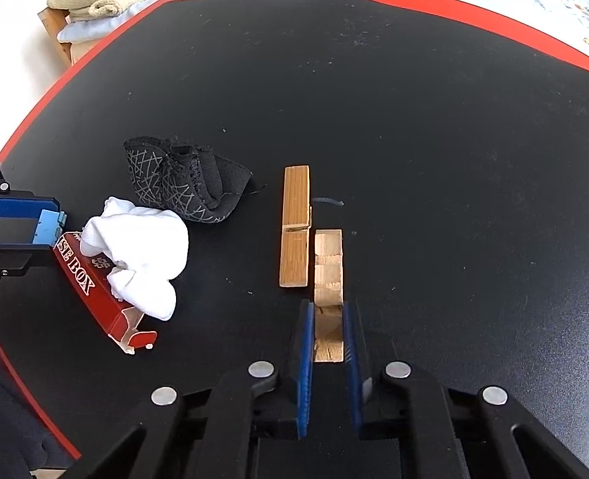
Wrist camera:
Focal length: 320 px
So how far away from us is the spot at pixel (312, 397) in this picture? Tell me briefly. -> The spot at pixel (312, 397) appears at a camera distance of 4.5 inches.
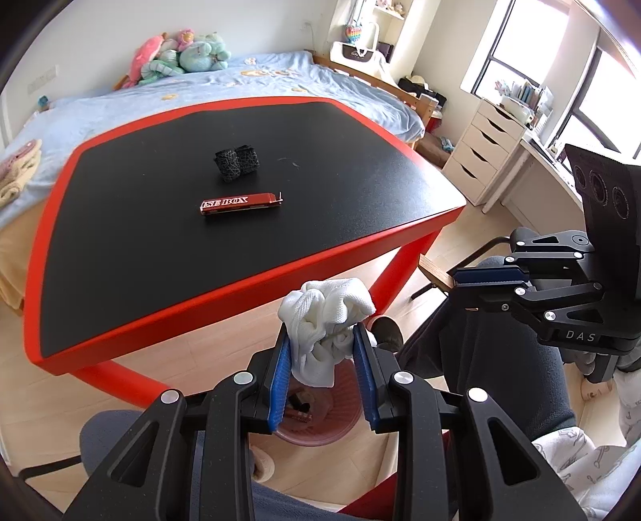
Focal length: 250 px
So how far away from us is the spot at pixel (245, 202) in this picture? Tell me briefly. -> The spot at pixel (245, 202) appears at a camera distance of 10.0 inches.
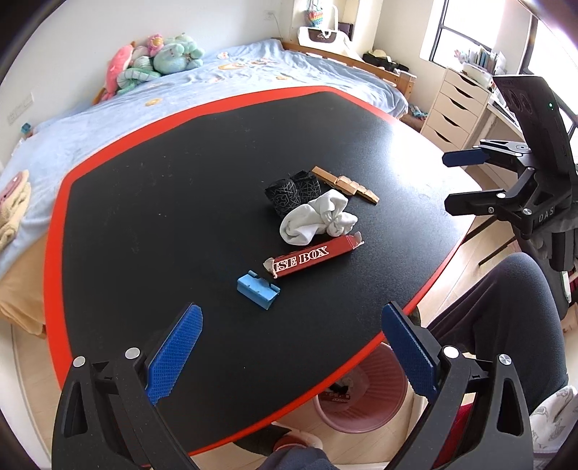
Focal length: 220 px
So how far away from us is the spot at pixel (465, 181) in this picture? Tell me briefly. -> The spot at pixel (465, 181) appears at a camera distance of 13.0 inches.
